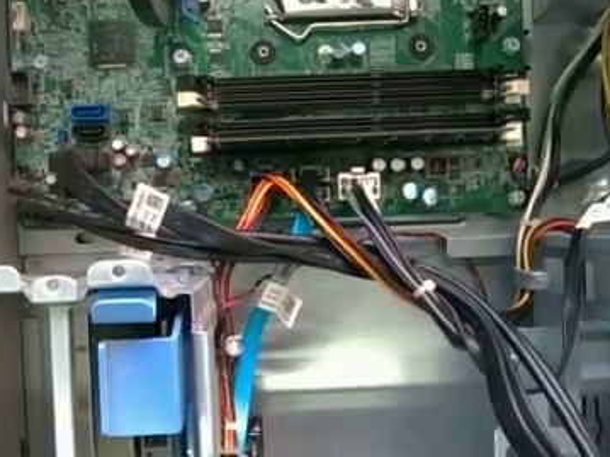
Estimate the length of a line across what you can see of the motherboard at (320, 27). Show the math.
Physical size ~ 24.2 cm
Opposite edges: (9, 27), (522, 27)
Size in pixels = 522 - 9 = 513 px
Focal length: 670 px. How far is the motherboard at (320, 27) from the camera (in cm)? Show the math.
Depth = focal length * physical size / size in pixels = 670 * 24.2 / 513 = 31.6 cm
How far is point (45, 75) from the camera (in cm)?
31.8
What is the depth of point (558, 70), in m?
0.33
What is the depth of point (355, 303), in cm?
34.1
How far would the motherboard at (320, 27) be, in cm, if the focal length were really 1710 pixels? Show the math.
Depth = focal length * physical size / size in pixels = 1710 * 24.2 / 513 = 80.7 cm
